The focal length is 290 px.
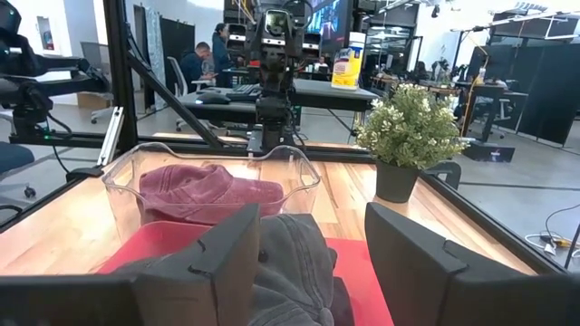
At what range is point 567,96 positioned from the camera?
3.990 m

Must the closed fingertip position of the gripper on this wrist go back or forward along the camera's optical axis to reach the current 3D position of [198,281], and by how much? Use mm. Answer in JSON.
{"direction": "back", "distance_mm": 57}

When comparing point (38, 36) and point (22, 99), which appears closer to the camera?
point (22, 99)

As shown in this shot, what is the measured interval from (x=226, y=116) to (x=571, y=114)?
5055 millimetres

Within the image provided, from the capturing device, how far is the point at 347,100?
1.050 m

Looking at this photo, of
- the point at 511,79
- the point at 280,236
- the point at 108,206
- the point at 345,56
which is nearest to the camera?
the point at 280,236

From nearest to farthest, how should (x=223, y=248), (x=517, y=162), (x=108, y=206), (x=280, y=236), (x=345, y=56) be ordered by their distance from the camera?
(x=223, y=248) < (x=280, y=236) < (x=108, y=206) < (x=345, y=56) < (x=517, y=162)

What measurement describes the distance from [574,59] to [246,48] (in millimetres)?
5278

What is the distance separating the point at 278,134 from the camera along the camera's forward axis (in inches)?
29.89

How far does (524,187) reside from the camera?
9.511 ft

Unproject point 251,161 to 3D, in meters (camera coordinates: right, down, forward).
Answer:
(-0.089, -0.008, 0.731)

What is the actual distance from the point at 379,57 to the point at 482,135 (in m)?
2.075

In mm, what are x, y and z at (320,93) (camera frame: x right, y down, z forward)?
(116, -252, 1044)

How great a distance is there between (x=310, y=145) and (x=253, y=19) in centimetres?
39.9

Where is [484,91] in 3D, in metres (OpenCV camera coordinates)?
(2.407, -0.903, 3.566)

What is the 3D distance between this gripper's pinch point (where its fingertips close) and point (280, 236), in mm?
153

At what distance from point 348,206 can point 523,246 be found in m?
0.264

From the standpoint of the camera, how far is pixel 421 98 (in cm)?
48.8

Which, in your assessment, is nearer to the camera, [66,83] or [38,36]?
[66,83]

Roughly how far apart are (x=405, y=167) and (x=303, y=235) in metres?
0.331

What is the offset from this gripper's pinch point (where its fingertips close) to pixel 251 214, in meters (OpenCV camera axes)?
(-0.022, -0.003, -0.018)

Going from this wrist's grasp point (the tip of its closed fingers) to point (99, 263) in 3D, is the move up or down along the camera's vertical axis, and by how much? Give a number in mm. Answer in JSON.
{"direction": "down", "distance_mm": 101}

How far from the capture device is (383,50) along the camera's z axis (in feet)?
16.066

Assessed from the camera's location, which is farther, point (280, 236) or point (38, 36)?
point (38, 36)

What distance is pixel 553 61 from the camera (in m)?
4.071

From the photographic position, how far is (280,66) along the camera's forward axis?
0.599 meters

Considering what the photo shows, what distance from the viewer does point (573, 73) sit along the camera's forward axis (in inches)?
154.47
